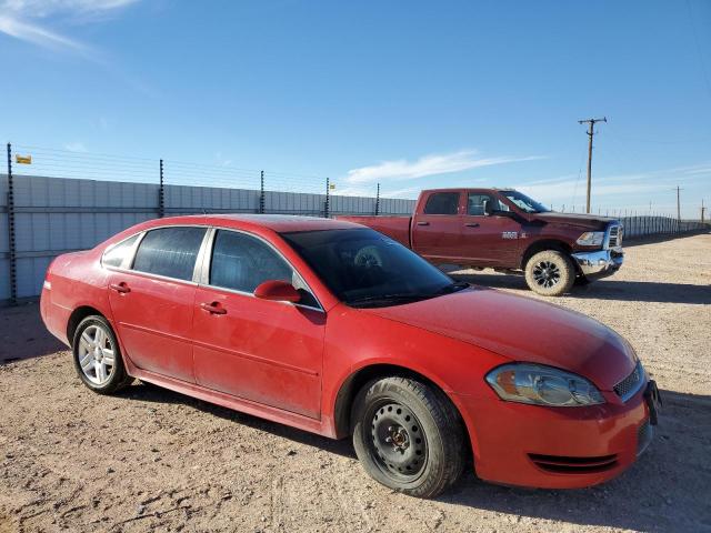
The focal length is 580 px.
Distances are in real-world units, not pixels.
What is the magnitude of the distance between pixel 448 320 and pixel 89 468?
7.72 ft

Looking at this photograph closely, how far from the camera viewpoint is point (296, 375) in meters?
3.48

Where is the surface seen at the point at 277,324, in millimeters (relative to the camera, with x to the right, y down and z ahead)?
(-484, 360, 3570)

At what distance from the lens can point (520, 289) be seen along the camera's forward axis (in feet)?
38.4

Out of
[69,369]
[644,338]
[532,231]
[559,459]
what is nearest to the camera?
[559,459]

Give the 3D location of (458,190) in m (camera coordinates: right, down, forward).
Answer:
(2.04, -1.51, 11.48)

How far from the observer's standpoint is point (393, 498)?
10.3 ft

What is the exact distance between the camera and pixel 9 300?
32.3ft

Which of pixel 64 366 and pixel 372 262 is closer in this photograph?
pixel 372 262

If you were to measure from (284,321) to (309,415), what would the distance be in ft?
1.92

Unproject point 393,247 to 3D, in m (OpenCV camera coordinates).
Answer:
(0.30, -0.15, 4.53)

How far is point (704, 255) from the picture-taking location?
74.4 feet

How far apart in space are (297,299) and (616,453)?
1907 millimetres

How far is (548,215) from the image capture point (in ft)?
35.1

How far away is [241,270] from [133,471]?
142 cm

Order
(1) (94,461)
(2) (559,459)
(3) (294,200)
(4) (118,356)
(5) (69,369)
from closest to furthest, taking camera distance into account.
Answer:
(2) (559,459)
(1) (94,461)
(4) (118,356)
(5) (69,369)
(3) (294,200)

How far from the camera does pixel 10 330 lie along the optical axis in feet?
25.7

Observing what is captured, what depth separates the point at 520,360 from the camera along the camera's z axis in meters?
2.94

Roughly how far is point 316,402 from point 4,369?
410 centimetres

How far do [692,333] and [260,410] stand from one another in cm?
621

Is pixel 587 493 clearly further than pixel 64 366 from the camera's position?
No

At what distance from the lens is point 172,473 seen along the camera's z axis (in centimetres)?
345

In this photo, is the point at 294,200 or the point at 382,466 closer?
the point at 382,466
